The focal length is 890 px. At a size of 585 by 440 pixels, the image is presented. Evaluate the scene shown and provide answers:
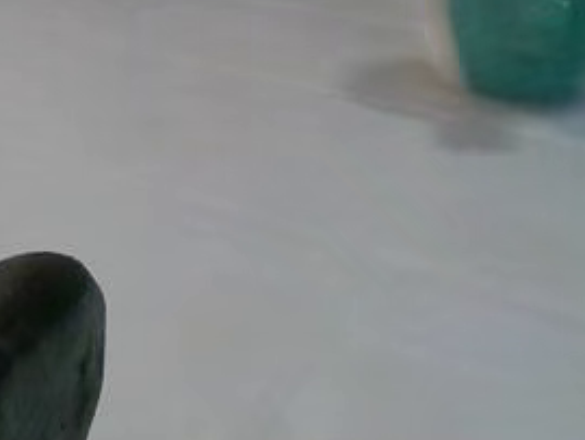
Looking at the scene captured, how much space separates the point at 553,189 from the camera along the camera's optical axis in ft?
0.969

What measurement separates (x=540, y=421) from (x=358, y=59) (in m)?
0.250

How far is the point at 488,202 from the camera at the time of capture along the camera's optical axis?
28.7 centimetres

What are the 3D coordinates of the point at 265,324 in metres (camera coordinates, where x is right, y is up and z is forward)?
(-0.007, -0.027, 0.226)

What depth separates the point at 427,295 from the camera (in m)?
0.238

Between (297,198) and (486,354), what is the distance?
0.095 meters

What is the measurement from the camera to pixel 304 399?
20.0 cm

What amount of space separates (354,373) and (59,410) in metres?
0.129

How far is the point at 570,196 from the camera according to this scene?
29.1 centimetres

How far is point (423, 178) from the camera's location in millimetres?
302

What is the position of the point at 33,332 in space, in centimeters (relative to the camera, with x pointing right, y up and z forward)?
(-2.4, -1.0, 8.1)

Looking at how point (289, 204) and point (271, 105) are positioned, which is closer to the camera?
point (289, 204)

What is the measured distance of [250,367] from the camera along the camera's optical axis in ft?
0.691

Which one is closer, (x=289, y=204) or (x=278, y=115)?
(x=289, y=204)

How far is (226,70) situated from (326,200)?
0.436 ft

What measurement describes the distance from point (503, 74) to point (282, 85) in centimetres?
9.6

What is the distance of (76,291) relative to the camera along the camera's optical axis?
9.3 centimetres

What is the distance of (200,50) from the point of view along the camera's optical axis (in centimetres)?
42.4

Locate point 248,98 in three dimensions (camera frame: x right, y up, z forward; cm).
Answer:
(-1.8, 5.0, 36.8)

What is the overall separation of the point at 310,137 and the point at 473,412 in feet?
0.523
